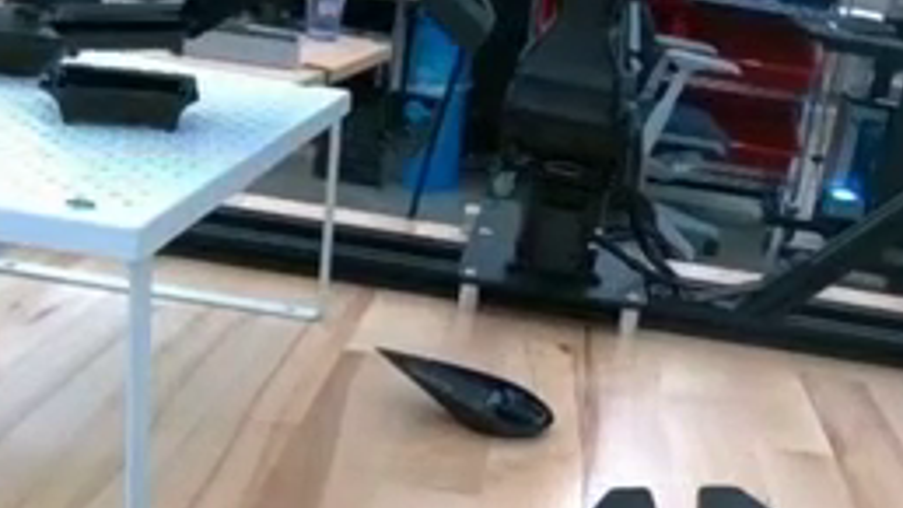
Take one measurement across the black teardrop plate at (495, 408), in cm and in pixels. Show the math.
Actual size ≈ 7.9 cm
Edges: (408, 377), (550, 425)
Size in pixels = √((550 - 408)² + (425 - 377)²) = 150 px
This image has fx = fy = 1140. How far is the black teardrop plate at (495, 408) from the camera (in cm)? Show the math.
Depth = focal length × actual size / size in pixels = 1140 × 7.9 / 150 = 60.0 cm
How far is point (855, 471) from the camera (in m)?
0.60
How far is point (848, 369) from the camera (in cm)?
75.6
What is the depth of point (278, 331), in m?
0.66
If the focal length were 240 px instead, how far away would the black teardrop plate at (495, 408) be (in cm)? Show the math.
Depth = focal length × actual size / size in pixels = 240 × 7.9 / 150 = 12.6 cm
